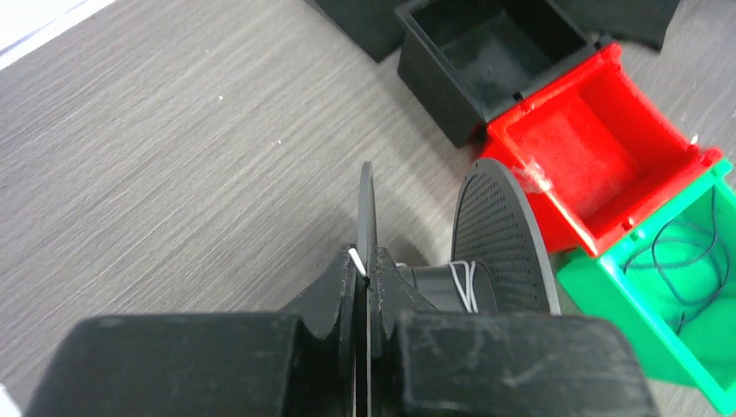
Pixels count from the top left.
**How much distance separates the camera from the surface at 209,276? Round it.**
About 31 centimeters.

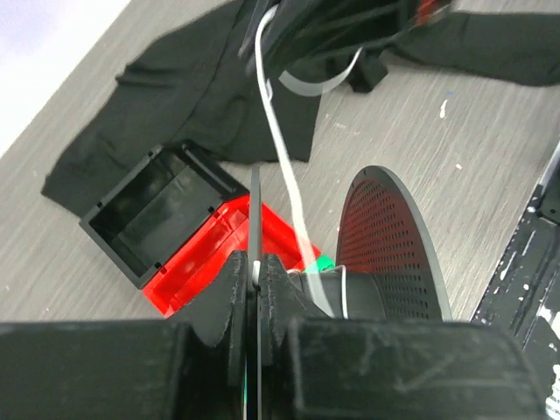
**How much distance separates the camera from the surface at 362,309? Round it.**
About 18 centimeters.

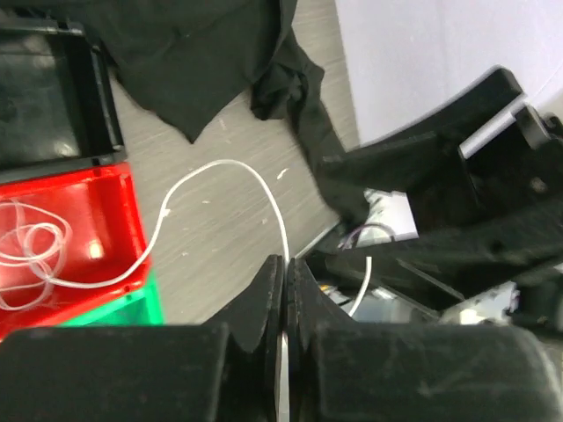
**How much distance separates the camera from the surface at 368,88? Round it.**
About 82 centimeters.

